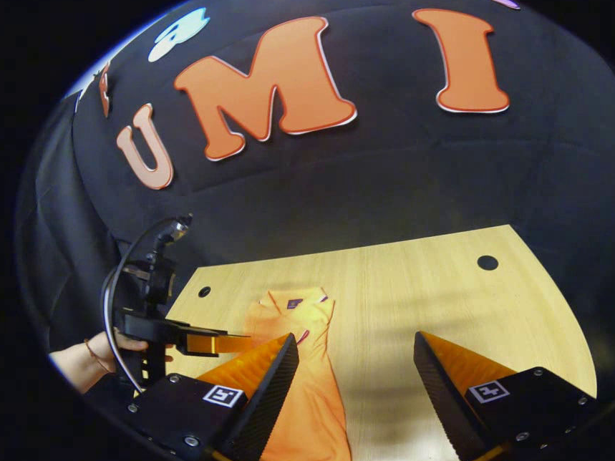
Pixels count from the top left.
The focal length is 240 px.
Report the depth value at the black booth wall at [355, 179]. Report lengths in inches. about 18.8 inches
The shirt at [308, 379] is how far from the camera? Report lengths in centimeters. about 32.7 centimeters
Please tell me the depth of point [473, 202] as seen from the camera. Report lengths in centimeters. about 43.9 centimeters
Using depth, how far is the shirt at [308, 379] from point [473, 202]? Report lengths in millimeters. about 564 millimeters
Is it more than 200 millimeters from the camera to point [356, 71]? yes
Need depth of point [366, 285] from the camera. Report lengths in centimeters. about 49.5 centimeters
